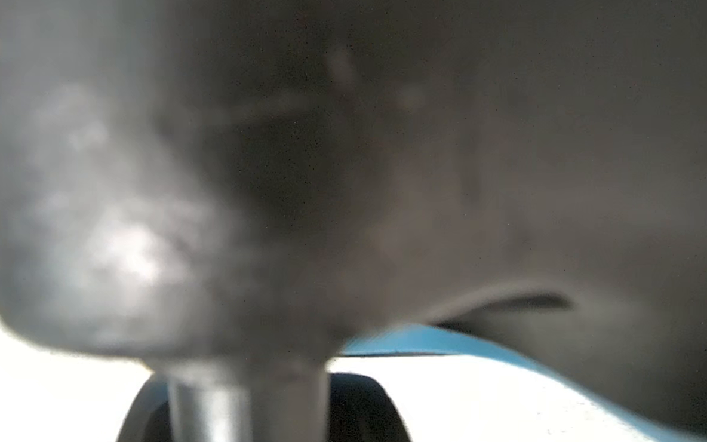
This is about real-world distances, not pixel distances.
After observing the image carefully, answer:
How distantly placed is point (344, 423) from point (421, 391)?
0.767 feet

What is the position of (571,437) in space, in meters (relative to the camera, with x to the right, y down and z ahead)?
(0.136, 0.133, 0.313)

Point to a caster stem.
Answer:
(249,405)

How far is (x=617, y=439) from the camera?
1.046 ft

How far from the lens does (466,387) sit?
0.30m

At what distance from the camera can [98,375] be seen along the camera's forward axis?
24.9cm

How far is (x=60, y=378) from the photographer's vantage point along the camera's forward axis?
0.801 feet

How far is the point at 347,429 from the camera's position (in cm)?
7.3

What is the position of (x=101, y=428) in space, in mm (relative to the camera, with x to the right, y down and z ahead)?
(-180, 140, 255)

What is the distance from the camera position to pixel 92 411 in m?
0.25

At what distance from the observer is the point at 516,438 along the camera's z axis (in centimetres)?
30.7

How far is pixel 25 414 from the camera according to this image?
0.798ft
